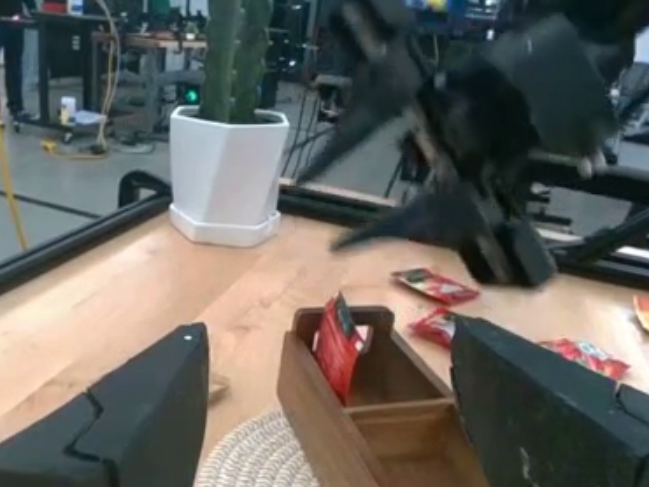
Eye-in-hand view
Query: Is the red tea sachet @ (434,326) to the left or right of the gripper in the image?
Result: right
Query: fingertips past the red tea sachet @ (434,326) after moving the gripper 0.8 m forward? Yes or no?
Result: yes
